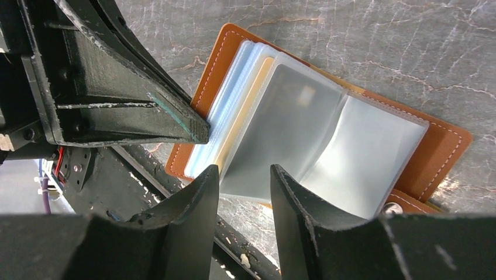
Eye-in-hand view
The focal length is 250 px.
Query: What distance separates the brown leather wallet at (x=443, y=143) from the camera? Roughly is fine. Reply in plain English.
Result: The brown leather wallet at (x=443, y=143) is at a depth of 13 centimeters.
